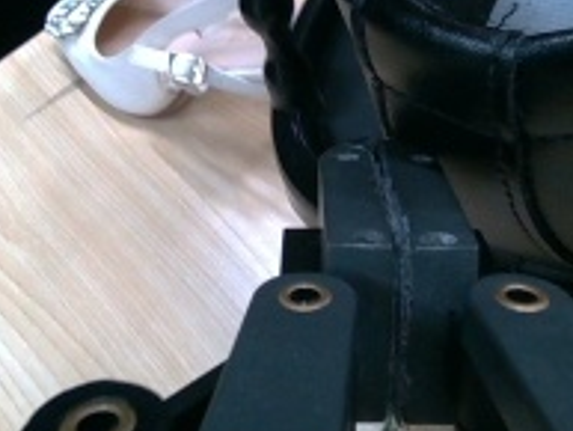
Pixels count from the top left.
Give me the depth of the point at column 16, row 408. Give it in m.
0.304 metres.

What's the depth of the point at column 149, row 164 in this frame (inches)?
14.4 inches.

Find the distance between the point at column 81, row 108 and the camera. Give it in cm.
40.7 centimetres.

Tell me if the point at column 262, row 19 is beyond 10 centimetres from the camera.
Yep.

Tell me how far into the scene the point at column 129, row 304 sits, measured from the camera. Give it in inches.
12.5 inches.

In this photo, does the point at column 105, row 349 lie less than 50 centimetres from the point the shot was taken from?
Yep.

